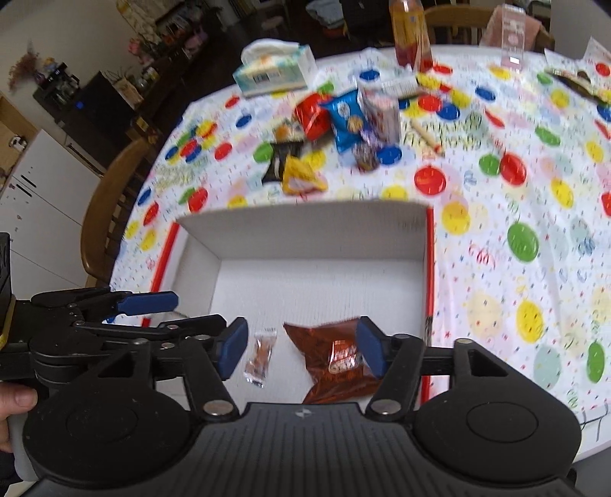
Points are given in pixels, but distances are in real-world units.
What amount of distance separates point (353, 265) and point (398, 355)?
0.825 ft

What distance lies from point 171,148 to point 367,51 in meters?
0.50

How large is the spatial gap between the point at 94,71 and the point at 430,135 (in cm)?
302.9

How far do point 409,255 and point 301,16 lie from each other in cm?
348.0

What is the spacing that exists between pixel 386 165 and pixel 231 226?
227 millimetres

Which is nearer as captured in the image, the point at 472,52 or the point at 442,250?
the point at 442,250

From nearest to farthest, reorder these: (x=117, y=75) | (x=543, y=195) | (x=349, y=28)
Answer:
(x=543, y=195), (x=349, y=28), (x=117, y=75)

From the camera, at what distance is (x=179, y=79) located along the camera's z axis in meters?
2.56

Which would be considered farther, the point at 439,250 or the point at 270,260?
the point at 270,260

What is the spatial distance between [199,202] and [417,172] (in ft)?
1.17

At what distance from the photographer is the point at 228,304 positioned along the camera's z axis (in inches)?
14.41

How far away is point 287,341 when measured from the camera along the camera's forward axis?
0.32m

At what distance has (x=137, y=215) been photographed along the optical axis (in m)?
0.53

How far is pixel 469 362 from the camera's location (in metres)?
0.08

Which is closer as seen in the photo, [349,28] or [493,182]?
[493,182]

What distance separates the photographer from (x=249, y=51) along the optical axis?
0.50 m

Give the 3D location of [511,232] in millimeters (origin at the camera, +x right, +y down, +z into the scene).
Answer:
(251, -27, 276)

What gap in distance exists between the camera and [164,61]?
2332mm

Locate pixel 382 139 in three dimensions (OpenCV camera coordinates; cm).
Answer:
(11.8, -16.9, 38.4)

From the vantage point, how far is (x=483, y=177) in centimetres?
31.5

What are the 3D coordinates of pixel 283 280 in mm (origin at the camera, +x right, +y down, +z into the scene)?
(-24, 32, 353)

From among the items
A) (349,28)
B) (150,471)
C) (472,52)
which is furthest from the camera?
(349,28)

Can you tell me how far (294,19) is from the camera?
249.9 centimetres
